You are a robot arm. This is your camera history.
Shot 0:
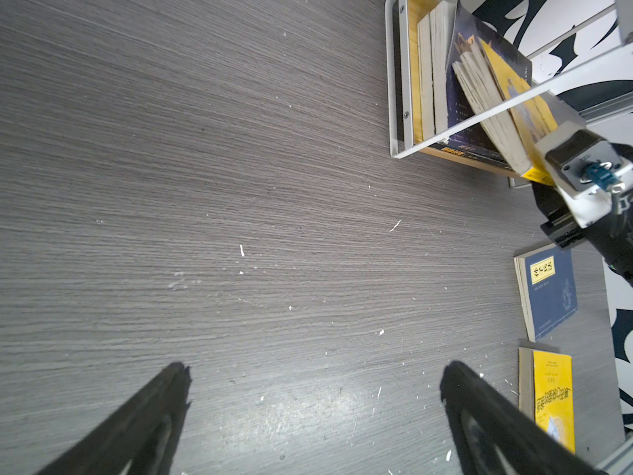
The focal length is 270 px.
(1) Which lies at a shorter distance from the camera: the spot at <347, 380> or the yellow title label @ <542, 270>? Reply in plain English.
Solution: The spot at <347, 380> is closer to the camera.
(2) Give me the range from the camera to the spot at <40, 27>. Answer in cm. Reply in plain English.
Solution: About 17.8 centimetres from the camera.
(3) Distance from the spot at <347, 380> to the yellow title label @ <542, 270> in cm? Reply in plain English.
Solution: Straight line: 42.1 centimetres.
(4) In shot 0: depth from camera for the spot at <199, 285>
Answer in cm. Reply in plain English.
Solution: 21.5 centimetres.
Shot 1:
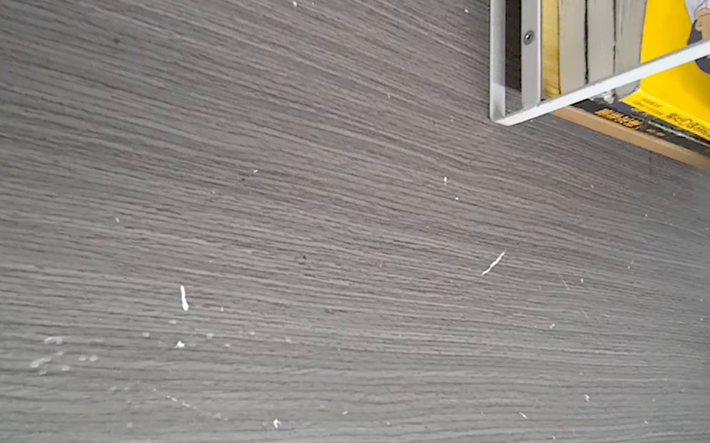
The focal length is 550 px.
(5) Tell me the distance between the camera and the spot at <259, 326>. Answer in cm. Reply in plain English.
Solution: Maybe 24.4 centimetres.
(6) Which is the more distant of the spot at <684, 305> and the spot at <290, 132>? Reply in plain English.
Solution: The spot at <684, 305> is more distant.
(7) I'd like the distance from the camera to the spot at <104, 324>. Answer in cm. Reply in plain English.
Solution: Somewhere near 20.7 centimetres.
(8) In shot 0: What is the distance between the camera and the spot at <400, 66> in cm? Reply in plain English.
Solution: That's 34.0 centimetres.
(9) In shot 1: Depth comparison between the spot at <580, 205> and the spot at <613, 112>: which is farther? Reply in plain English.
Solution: The spot at <580, 205>.
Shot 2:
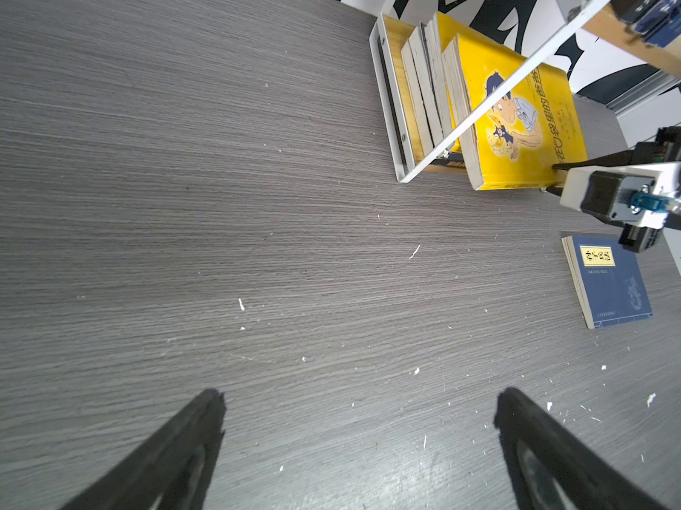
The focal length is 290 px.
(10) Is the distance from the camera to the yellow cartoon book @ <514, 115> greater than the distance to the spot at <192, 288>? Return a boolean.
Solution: True
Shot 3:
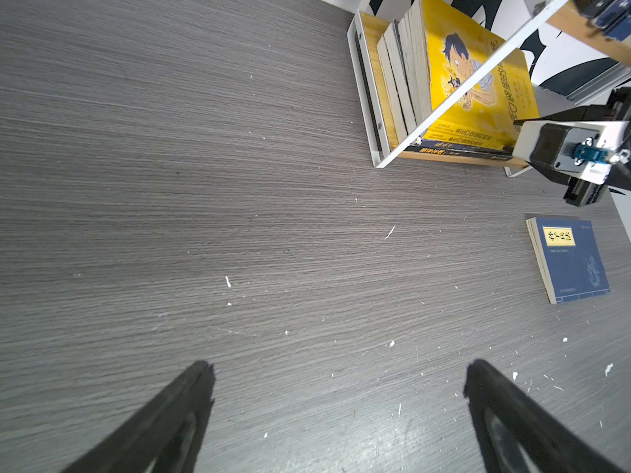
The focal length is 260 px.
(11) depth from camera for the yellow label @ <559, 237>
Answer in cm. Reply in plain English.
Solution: Close to 42.2 centimetres.
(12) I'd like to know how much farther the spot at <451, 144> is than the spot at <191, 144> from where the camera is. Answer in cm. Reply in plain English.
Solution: Something like 4.8 centimetres.
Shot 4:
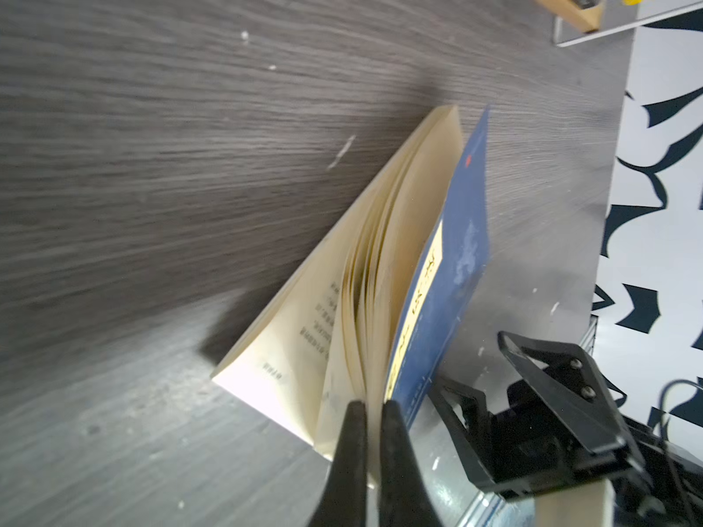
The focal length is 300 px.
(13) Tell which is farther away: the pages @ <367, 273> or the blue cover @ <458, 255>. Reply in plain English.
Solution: Looks like the blue cover.
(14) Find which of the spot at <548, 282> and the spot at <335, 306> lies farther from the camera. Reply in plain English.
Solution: The more distant is the spot at <548, 282>.
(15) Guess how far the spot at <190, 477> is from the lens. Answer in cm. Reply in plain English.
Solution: The camera is 13.0 centimetres from the spot at <190, 477>.
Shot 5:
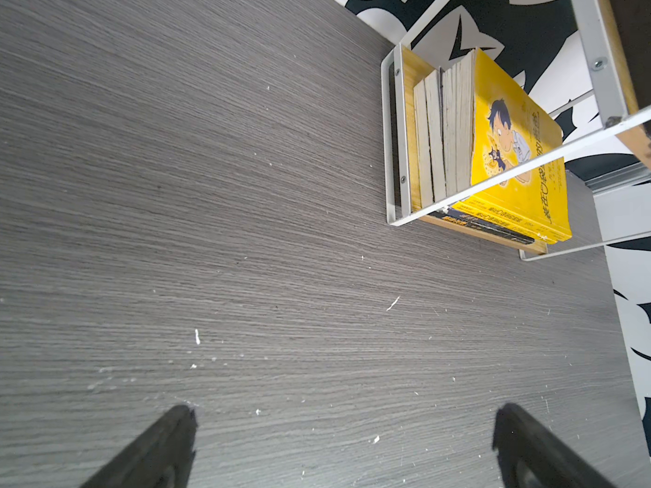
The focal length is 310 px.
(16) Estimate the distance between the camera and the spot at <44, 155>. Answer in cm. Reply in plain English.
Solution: About 20.2 centimetres.
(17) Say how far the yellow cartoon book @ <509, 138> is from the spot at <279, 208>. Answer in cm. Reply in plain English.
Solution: Close to 25.7 centimetres.
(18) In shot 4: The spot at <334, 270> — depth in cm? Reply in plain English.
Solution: Depth: 14.7 centimetres.
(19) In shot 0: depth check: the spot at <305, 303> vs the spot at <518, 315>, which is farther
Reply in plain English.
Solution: The spot at <518, 315>, I'd say.
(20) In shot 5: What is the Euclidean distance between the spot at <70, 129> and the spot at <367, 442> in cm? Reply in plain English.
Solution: It's about 31.3 centimetres.
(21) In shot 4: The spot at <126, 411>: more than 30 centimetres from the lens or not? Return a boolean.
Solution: False
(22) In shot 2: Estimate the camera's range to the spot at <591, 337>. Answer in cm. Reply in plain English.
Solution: The spot at <591, 337> sits about 39.4 centimetres away.
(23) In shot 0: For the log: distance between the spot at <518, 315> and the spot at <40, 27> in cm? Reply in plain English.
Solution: Approximately 64.1 centimetres.
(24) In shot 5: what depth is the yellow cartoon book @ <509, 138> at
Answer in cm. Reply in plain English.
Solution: That's 33.0 centimetres.
